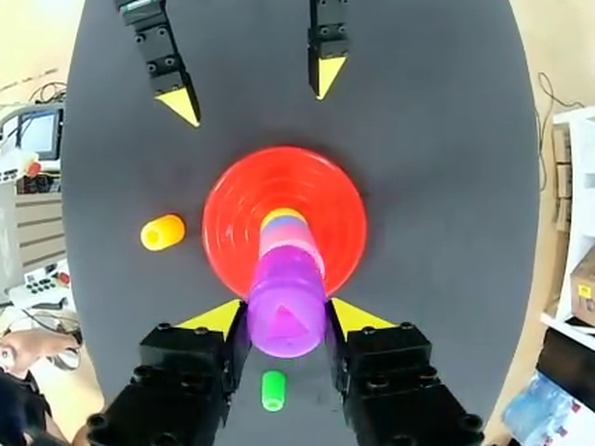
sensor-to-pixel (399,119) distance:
302 millimetres
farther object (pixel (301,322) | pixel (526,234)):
Pixel (526,234)
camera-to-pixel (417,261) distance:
325 millimetres
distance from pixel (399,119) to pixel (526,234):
250 millimetres
